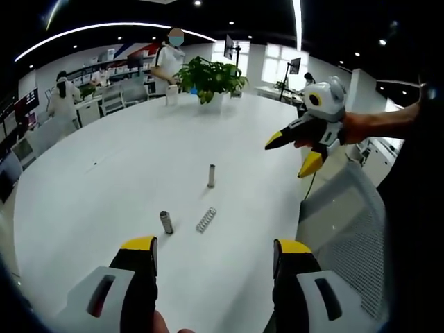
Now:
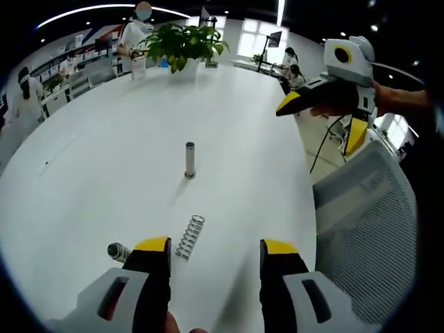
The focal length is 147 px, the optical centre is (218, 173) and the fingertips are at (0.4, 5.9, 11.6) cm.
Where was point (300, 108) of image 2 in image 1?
[284, 143]
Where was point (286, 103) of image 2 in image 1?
[272, 140]
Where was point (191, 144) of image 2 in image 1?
[213, 166]
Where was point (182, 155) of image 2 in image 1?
[206, 172]
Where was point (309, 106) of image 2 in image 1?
[290, 141]
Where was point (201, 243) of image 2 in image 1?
[210, 240]
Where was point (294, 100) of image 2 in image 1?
[278, 138]
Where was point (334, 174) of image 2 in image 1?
[317, 192]
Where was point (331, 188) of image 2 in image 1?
[313, 203]
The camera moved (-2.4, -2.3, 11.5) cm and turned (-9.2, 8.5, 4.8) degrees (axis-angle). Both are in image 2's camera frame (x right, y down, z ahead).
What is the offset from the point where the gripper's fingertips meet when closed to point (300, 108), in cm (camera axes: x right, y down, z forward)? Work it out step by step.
Match in image 1: (284, 143)
Lens distortion: too large to triangulate
Estimated depth ≈ 16.7 cm
Right of the camera ≈ 11.3 cm
Down from the camera ≈ -8.9 cm
From the fingertips = (right, down, depth) − fingertips = (11.3, -8.9, 16.7) − (0.4, 5.9, 11.6) = (10.9, -14.8, 5.1) cm
Would the fingertips close on that exact spot? no
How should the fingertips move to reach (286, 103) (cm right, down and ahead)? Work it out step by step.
Match in image 1: (272, 140)
Lens distortion: too large to triangulate
Estimated depth ≈ 16.8 cm
Right of the camera ≈ 9.2 cm
Down from the camera ≈ -9.5 cm
From the fingertips = (right, down, depth) − fingertips = (9.2, -9.5, 16.8) − (0.4, 5.9, 11.6) = (8.8, -15.4, 5.2) cm
Would the fingertips close on that exact spot? no
